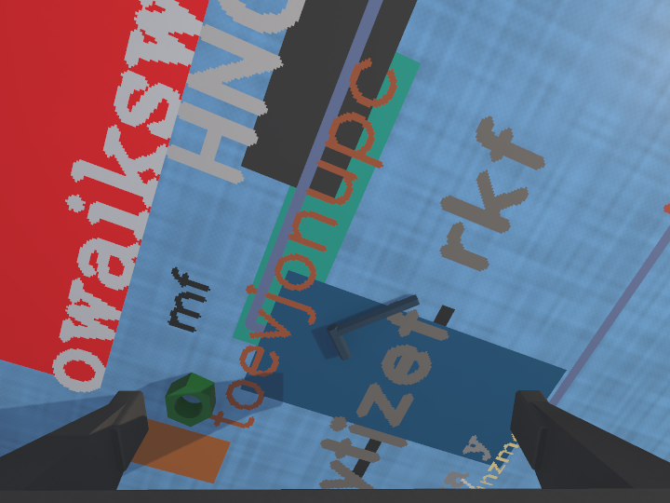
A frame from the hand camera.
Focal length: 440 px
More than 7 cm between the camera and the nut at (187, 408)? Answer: yes
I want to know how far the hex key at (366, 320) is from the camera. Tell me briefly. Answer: Somewhere near 15.8 cm.
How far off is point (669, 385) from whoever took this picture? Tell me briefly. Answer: Roughly 17.9 cm from the viewpoint.
